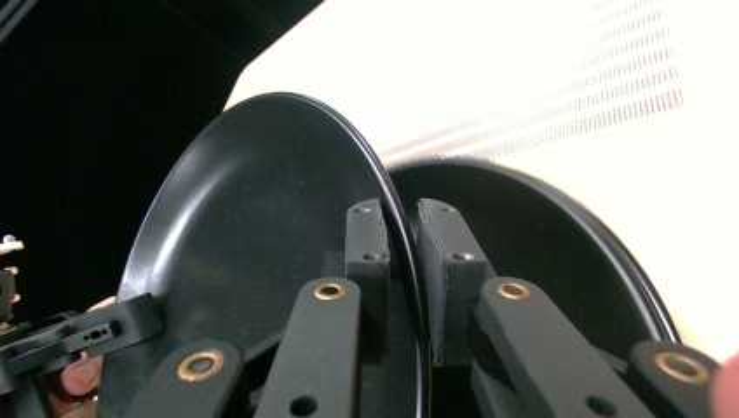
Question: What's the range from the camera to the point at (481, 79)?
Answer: about 9.6 inches

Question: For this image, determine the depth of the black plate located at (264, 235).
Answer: about 7.5 inches

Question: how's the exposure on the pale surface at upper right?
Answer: Overexposed, mostly washed out to white

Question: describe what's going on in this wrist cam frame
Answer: A gripper has its two dark jaws on either side of the rim of a tilted black plate. Another round black dish sits behind it on a pale, brightly lit surface. Part of another dark gripper-like device and some fingertips show at the lower left, and the upper left background is nearly black.

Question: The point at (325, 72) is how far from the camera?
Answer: about 17.1 inches

